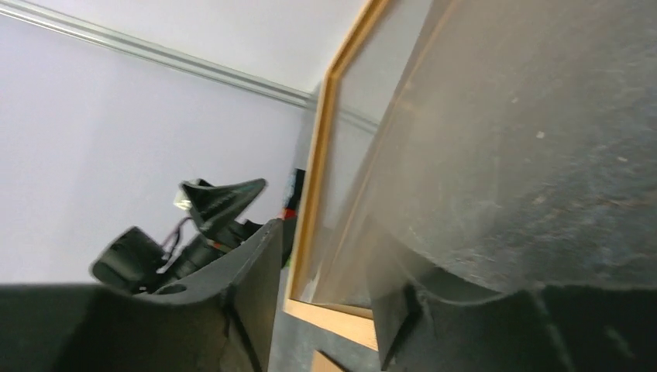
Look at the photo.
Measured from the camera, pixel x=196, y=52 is 27.3 inches away.
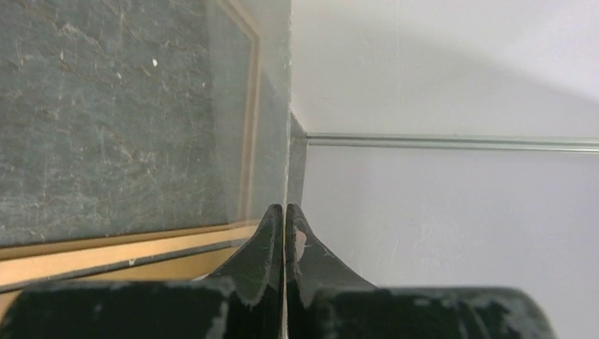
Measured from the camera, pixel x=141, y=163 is 14.4 inches away.
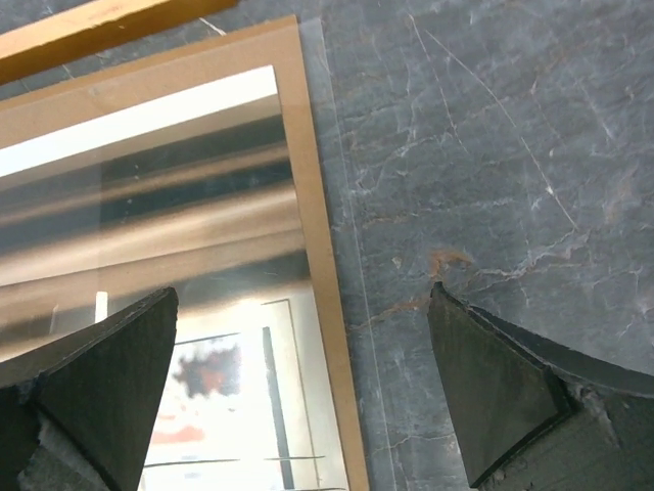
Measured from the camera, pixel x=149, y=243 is 8.9 inches away.
